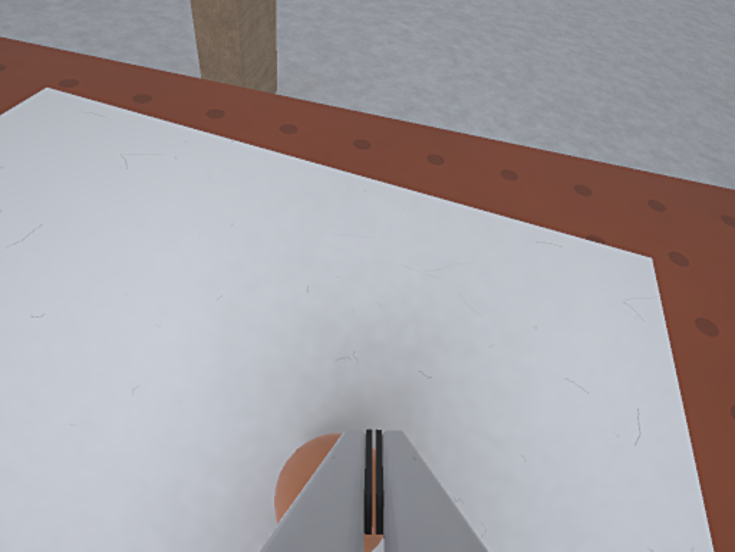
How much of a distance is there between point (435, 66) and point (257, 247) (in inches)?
78.15

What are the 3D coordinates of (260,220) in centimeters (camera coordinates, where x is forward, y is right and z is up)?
(26.2, -6.1, 3.2)

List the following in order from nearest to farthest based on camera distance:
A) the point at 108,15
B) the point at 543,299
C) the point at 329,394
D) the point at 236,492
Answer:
the point at 236,492, the point at 329,394, the point at 543,299, the point at 108,15

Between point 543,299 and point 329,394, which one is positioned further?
point 543,299

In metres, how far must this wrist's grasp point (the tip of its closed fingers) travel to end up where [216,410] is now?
0.099

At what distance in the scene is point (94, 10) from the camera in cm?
189.7

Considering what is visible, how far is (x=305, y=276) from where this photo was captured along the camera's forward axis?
9.41 inches

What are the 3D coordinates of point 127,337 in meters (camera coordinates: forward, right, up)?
(0.203, -0.106, -0.027)

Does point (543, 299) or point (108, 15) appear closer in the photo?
point (543, 299)

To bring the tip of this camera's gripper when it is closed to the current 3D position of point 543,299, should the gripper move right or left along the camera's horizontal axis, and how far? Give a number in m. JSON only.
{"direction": "right", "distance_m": 0.095}

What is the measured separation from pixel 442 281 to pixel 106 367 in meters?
0.165

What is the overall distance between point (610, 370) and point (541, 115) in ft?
6.010

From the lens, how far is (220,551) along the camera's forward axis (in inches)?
6.12

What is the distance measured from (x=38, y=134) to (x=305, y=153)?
0.539 ft

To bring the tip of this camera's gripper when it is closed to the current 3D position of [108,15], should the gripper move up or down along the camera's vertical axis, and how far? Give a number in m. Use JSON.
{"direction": "up", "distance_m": 1.114}

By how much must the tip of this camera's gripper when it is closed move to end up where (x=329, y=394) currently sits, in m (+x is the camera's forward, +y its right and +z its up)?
(0.087, -0.018, -0.010)

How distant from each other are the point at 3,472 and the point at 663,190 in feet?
1.356

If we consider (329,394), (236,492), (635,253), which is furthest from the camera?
(635,253)

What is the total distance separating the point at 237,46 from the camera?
123.5cm

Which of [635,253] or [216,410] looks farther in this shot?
[635,253]

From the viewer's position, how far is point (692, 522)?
0.601ft

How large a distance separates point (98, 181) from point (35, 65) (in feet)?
0.496

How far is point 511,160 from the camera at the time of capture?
13.35 inches

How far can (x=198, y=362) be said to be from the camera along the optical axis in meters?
0.199

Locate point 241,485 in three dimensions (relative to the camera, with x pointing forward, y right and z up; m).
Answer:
(0.170, -0.047, -0.077)

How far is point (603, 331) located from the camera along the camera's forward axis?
242mm

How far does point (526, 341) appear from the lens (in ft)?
0.758
